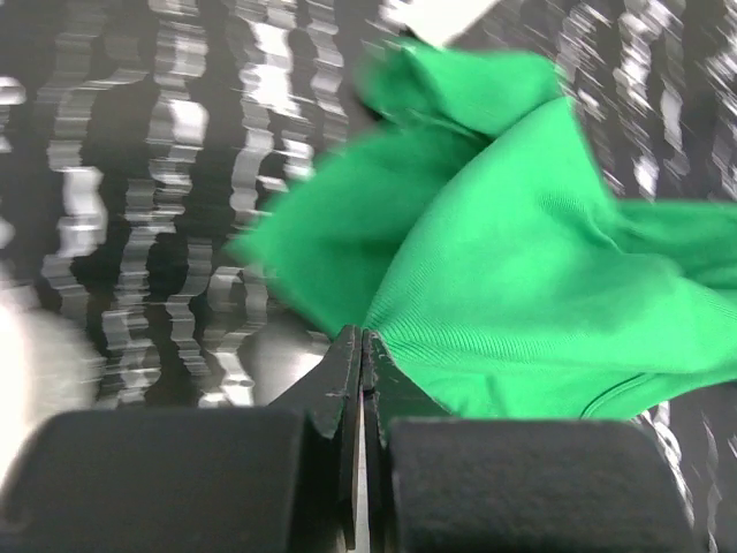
Could you figure out which of the point at 666,453 and the point at 358,387 is farther away?
The point at 666,453.
How far into the scene is the point at 162,315, counting from the camera? A rough figure will do. Spell it out.
Twenty-six centimetres.
Less than 5 centimetres between the lens and the point at 408,411? Write 1 for yes and 0 for no.
0
Please identify which of the point at 143,149 and the point at 370,44 is nearest the camera.
The point at 143,149.
How far back from the lens is the point at 209,317? A rough figure will do. Spell it out.
Twenty-seven centimetres.
